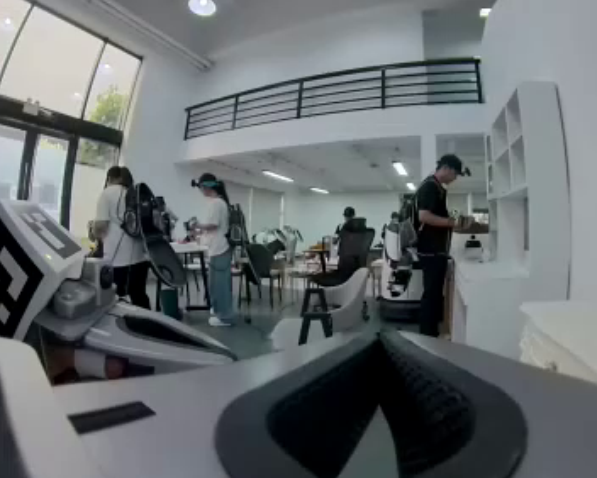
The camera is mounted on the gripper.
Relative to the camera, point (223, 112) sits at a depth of 490cm.
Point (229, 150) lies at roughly 479cm from the camera.
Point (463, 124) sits 274cm from the camera.
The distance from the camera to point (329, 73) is 373cm.
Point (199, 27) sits 482cm from the camera.
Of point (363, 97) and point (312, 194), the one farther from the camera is point (312, 194).
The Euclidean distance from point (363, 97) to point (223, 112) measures 290cm.
